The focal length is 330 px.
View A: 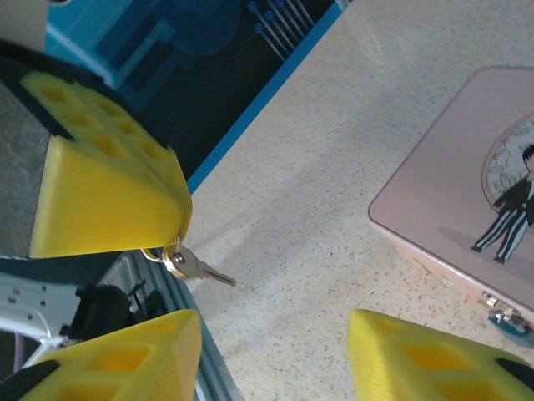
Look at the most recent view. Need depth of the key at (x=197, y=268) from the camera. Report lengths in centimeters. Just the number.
10.9
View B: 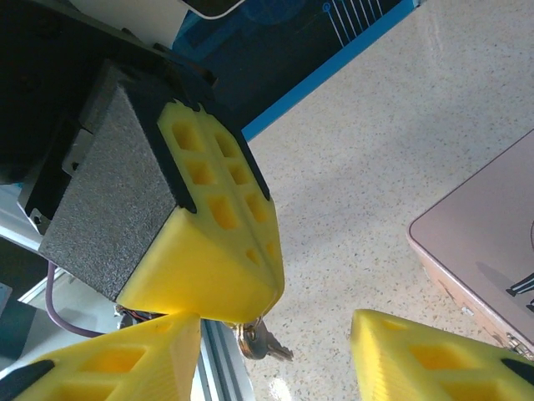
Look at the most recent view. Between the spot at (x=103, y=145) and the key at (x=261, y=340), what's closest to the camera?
spot at (x=103, y=145)
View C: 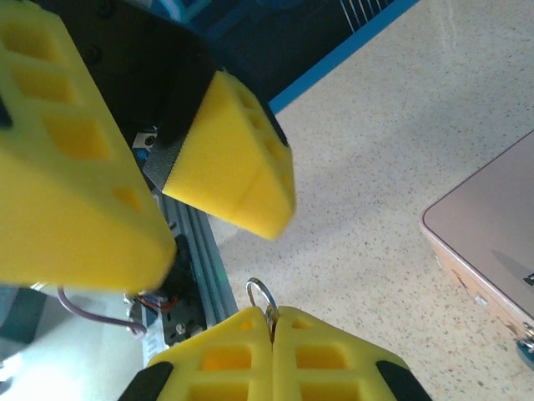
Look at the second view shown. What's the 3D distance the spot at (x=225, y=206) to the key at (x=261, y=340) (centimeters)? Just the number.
4.4
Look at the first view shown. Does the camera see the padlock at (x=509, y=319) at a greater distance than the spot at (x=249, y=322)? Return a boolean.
False
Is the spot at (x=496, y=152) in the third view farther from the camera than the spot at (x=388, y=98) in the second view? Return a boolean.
False
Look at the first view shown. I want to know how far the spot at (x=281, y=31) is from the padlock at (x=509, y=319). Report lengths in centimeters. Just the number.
71.6
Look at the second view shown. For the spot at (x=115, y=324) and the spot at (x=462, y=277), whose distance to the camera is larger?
spot at (x=115, y=324)
